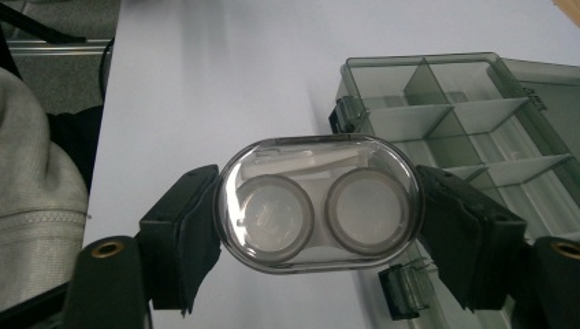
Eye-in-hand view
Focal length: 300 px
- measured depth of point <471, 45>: 30.9 cm
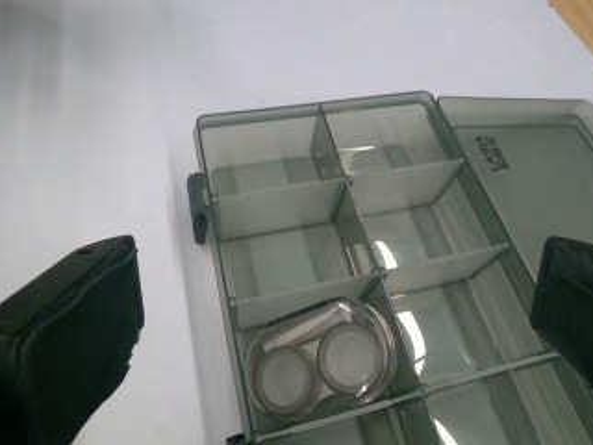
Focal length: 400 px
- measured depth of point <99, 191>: 22.2 cm
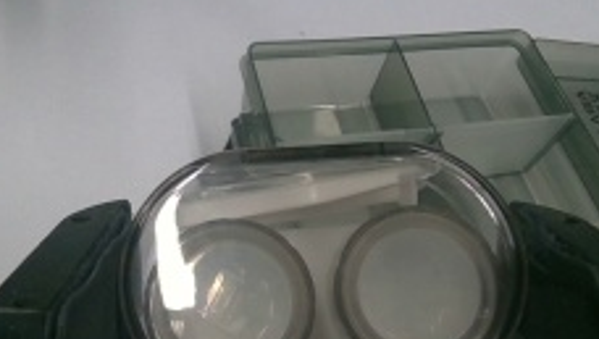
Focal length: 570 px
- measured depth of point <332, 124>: 26.6 cm
